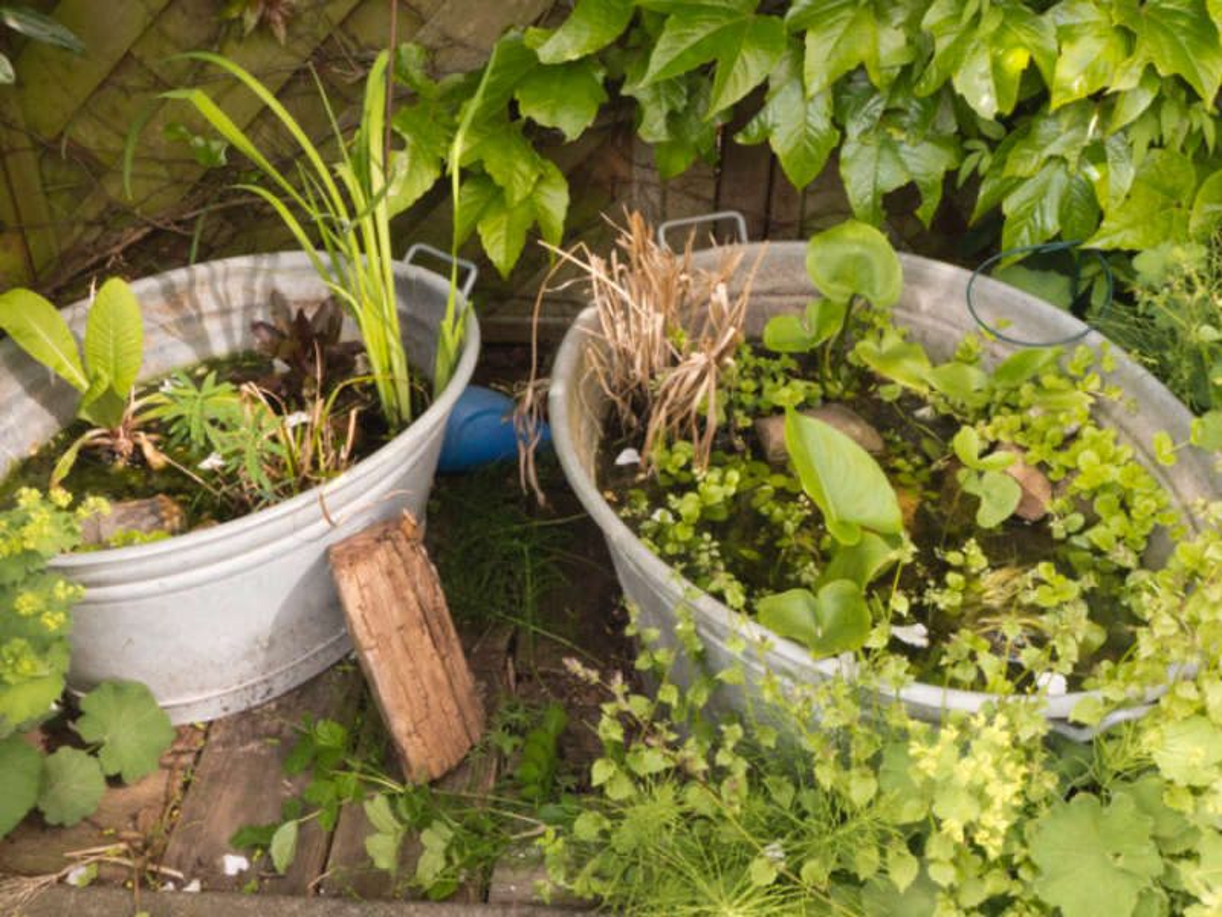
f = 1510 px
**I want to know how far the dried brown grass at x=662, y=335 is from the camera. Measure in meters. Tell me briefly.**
That's 1.70 metres.

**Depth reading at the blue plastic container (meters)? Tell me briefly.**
1.99 metres.

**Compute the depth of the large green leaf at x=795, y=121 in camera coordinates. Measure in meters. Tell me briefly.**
Approximately 1.74 metres.

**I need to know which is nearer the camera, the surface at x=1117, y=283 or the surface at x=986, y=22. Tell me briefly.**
the surface at x=986, y=22

